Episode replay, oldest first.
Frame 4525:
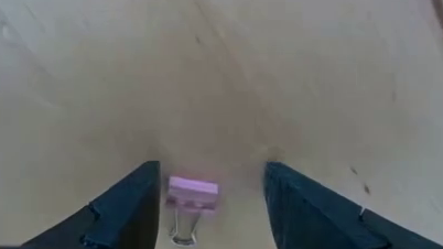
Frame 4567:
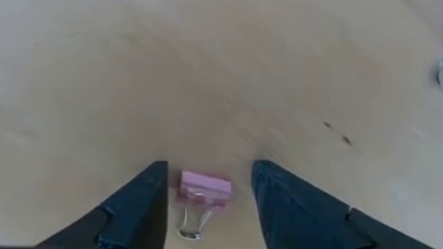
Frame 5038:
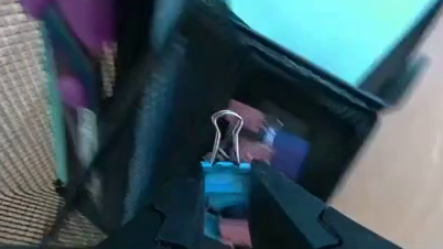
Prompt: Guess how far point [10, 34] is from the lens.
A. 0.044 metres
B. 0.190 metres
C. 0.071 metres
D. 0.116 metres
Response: B.

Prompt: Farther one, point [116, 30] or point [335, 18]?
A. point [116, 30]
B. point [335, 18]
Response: B.

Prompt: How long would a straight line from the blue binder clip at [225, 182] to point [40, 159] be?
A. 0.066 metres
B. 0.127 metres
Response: B.

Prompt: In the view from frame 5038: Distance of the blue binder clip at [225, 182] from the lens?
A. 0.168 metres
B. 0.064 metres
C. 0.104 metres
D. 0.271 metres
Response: C.

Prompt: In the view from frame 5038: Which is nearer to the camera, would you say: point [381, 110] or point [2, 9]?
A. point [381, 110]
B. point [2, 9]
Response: A.

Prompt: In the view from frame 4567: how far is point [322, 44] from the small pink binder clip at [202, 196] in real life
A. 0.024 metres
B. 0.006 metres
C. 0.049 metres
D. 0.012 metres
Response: C.

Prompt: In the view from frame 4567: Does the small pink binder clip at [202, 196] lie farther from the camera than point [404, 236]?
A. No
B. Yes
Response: B.

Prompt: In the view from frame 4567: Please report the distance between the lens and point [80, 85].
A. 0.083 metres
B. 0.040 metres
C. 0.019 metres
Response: A.

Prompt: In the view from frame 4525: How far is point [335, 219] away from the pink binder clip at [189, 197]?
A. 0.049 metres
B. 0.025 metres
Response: A.

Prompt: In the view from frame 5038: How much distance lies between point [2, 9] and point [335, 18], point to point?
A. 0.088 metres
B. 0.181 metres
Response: B.

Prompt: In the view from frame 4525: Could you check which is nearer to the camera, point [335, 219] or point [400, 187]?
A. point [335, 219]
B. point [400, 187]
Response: A.

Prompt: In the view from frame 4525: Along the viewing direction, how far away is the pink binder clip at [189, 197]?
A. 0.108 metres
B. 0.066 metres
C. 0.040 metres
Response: A.

